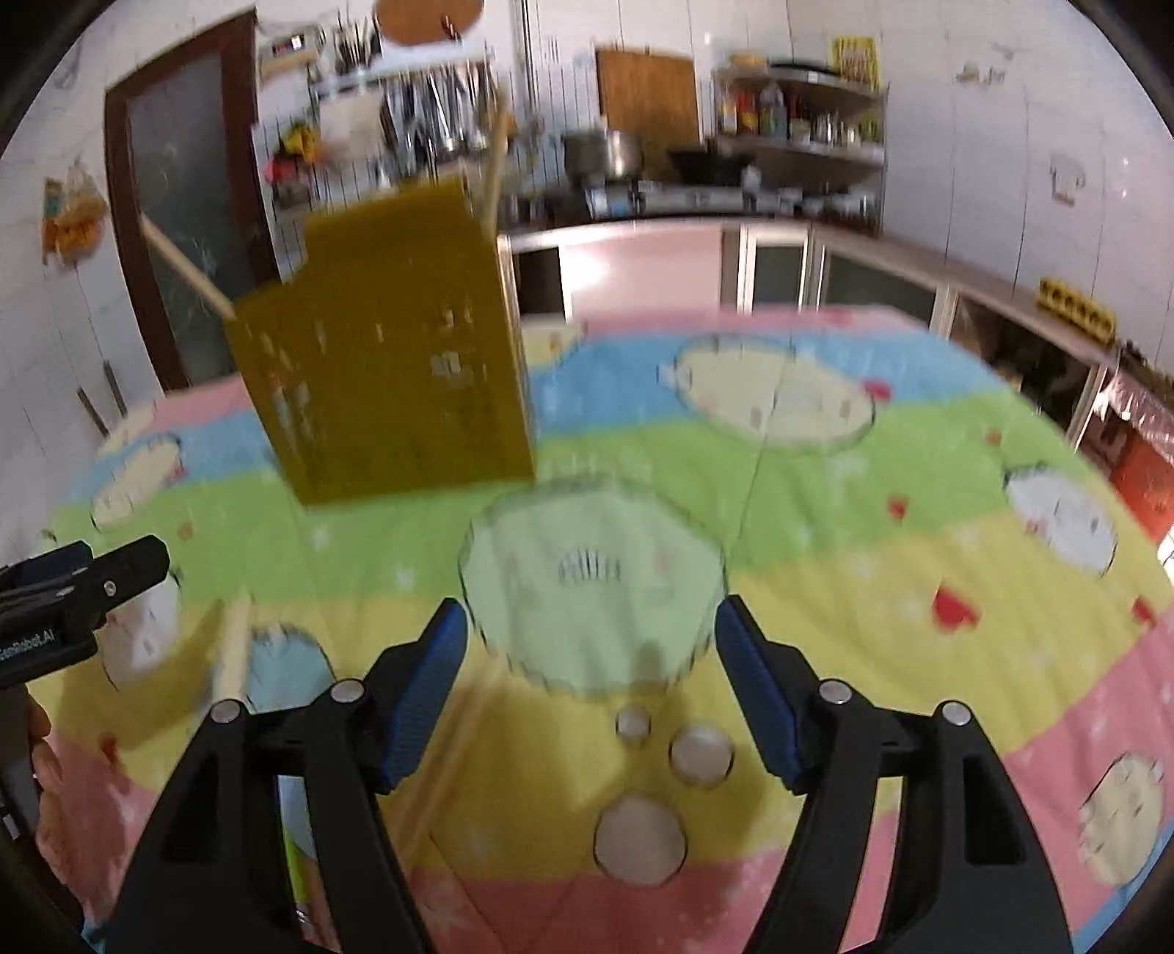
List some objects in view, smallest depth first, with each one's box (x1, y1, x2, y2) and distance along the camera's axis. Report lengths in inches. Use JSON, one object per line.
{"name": "wooden chopstick", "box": [389, 655, 508, 875], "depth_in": 4.8}
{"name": "yellow box", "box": [225, 181, 534, 504], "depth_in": 7.6}
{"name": "metal kitchen utensil", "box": [380, 78, 415, 179], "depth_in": 37.7}
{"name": "metal pot", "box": [562, 129, 643, 184], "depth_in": 41.0}
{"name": "gas stove", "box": [583, 181, 798, 220], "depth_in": 41.2}

